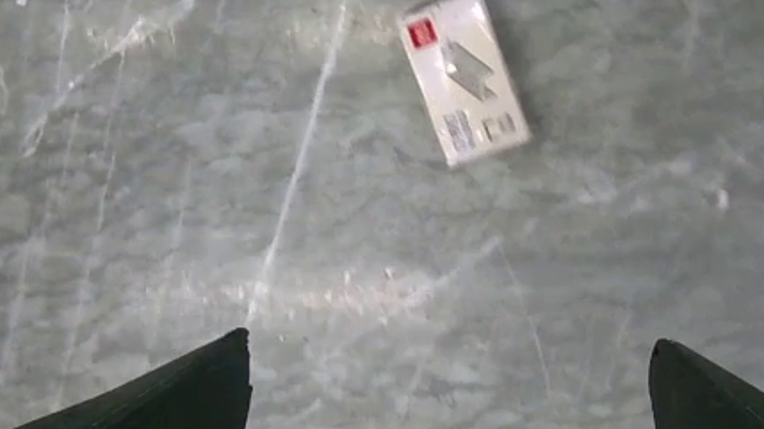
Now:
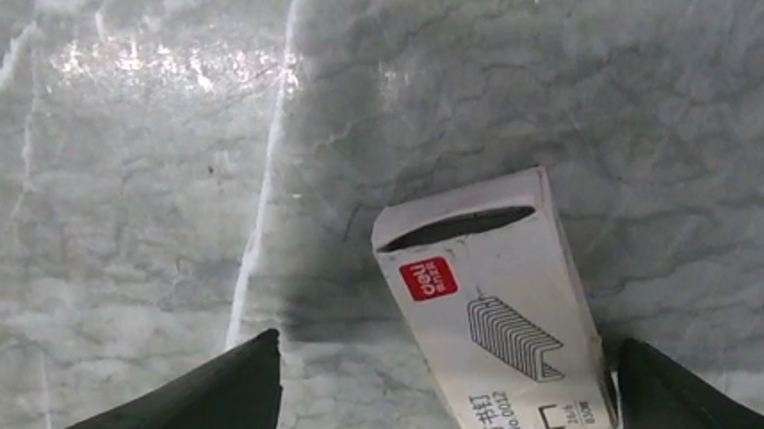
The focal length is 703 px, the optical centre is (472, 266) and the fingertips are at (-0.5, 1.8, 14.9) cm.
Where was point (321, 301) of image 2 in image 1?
[364, 95]
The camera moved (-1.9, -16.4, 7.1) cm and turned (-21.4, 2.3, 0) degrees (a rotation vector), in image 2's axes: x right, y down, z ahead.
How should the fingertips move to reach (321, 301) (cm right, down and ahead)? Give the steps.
In image 1: (364, 95)
Lens distortion: small
Corrected for the turn = (364, 95) rotated by (21.4, -2.3, 0) degrees = (311, -231)
Disparity in y = -231 - 301 = -532 px
Pixels from centre = -231 - 266 = -497 px
Depth = (focal length * move down - pixels from centre * move ahead) / disparity = (703 * (-16.4) - (-497) * 7.1) / (-532) = (-11529.2 - (-3528.7)) / (-532) = -8000.5 / (-532) = 15.0 cm
Right of the camera = (x - centre x) * depth / focal length = (321 - 472) * 15.0 / 703 = -3.2 cm
Down from the camera = (y - centre y) * depth / focal length = (301 - 266) * 15.0 / 703 = 0.7 cm
From the fingertips = (right, down, depth) - fingertips = (-3.2, 0.7, 15.0) - (-0.5, 1.8, 14.9) = (-2.7, -1.1, 0.1) cm
Between the fingers? maybe
